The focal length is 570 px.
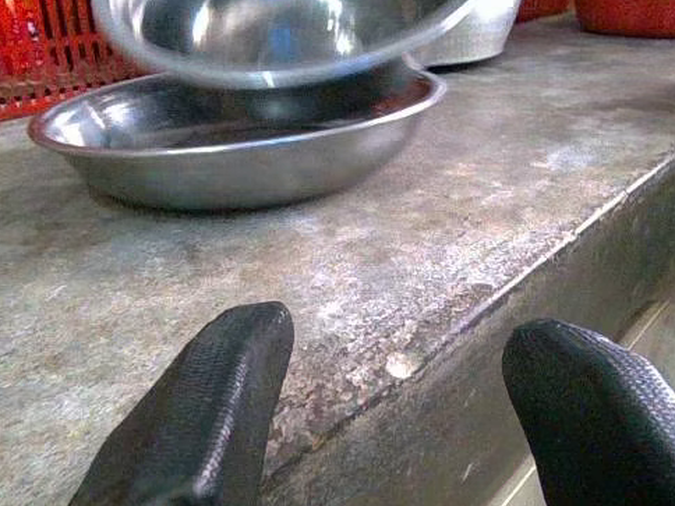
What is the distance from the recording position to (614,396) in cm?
6.8

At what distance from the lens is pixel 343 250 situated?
177 mm

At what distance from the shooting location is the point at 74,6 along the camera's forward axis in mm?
376

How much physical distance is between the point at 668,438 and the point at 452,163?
0.628 ft

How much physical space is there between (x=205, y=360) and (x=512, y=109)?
286 mm

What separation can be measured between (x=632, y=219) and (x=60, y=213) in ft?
0.718

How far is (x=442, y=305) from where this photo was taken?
145 millimetres

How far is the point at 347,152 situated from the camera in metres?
0.195

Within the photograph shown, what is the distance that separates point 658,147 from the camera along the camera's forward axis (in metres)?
0.246

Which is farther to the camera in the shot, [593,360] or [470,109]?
[470,109]

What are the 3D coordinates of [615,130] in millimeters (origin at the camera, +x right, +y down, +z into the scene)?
(135, -59, 272)

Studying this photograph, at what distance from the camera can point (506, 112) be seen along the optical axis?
315 mm

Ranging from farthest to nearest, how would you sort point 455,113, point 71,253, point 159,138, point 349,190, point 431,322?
point 455,113 → point 159,138 → point 349,190 → point 71,253 → point 431,322

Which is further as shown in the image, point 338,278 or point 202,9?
point 202,9

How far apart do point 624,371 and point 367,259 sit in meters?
0.104

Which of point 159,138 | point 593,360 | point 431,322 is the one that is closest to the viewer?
point 593,360

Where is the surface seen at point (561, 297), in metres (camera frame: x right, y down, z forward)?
(0.072, 0.014, 0.180)

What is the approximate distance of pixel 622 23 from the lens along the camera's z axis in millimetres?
543

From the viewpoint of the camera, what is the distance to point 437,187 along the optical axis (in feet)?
0.716

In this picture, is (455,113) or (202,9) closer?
(202,9)

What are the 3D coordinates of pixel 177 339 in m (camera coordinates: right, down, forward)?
(-0.039, 0.021, 0.140)

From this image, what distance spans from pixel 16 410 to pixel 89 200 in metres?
0.129

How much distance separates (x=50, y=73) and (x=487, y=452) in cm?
36.7
